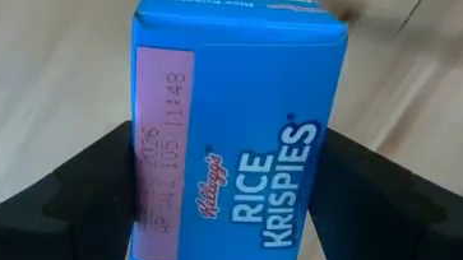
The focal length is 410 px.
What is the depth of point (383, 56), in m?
0.297
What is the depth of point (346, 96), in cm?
29.8
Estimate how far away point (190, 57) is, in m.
0.080
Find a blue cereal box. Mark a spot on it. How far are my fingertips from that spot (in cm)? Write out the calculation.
Where the fingertips would meet: pixel (226, 142), depth: about 11.0 cm
Blue cereal box: pixel (240, 45), depth: about 8.0 cm
Forward = object depth - fingertip depth = 8.0 - 11.0 = -3.0 cm
Right of the fingertips: about 0.0 cm
Down from the fingertips: about -2.4 cm
Straight-line distance = sqrt(forward^2 + right^2 + down^2) = sqrt((-3.0)^2 + 0.0^2 + (-2.4)^2) = 3.8 cm
